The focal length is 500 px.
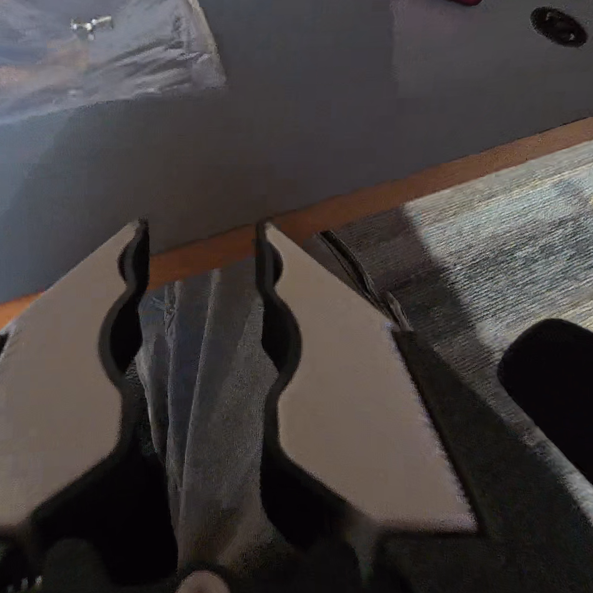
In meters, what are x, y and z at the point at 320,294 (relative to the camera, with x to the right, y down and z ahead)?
(0.004, -0.001, 0.107)

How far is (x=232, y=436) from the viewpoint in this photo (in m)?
0.285

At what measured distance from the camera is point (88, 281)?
0.332 ft

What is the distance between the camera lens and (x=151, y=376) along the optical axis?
0.289m

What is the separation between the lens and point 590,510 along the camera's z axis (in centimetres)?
106.9

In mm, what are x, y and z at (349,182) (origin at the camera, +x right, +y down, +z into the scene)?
(21, -51, 227)

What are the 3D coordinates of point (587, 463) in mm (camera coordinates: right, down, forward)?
(167, 98, 341)

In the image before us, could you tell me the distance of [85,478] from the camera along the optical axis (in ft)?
0.211

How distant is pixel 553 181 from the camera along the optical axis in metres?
1.448

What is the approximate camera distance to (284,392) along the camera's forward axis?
0.083 metres

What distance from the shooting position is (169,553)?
0.249 m

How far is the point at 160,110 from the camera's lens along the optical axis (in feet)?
0.701
